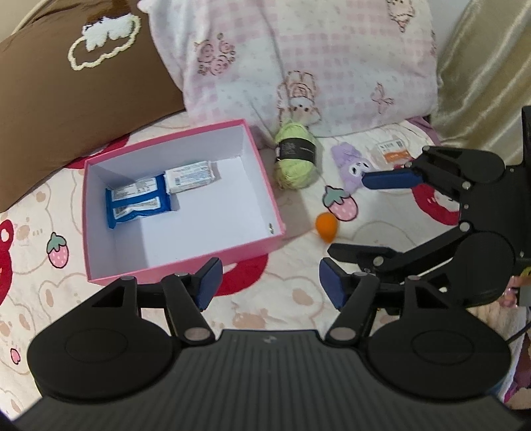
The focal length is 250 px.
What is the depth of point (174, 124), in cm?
48.7
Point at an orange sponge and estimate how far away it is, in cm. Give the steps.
Location: (327, 226)
Edge pixels: (318, 234), (337, 219)
Size in pixels = √((337 - 318)² + (234 - 219)²) = 24 px
True size ≈ 4.3 cm
Distance from the camera = focal length × true size / size in pixels = 250 × 4.3 / 24 = 44.8 cm
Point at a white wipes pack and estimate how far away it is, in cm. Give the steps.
Location: (189, 176)
Edge pixels: (165, 183), (213, 170)
Size in pixels = √((213 - 165)² + (183 - 170)²) = 50 px
True size ≈ 9.1 cm
Distance from the camera = focal length × true size / size in pixels = 250 × 9.1 / 50 = 45.5 cm
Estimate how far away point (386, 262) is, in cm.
14.2
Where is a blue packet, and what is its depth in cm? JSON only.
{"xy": [138, 202], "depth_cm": 40.2}
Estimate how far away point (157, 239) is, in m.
0.40
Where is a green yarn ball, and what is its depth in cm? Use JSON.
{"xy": [295, 156], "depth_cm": 42.2}
